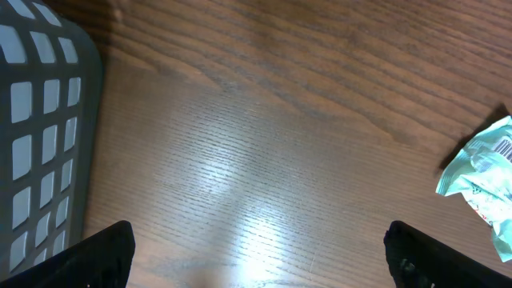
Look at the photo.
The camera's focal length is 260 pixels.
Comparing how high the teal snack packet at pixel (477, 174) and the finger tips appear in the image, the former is higher.
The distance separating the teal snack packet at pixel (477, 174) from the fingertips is 24.9 cm.
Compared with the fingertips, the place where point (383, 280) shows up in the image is lower.
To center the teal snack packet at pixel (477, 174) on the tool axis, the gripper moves 20.3 cm to the right and 5.7 cm down.
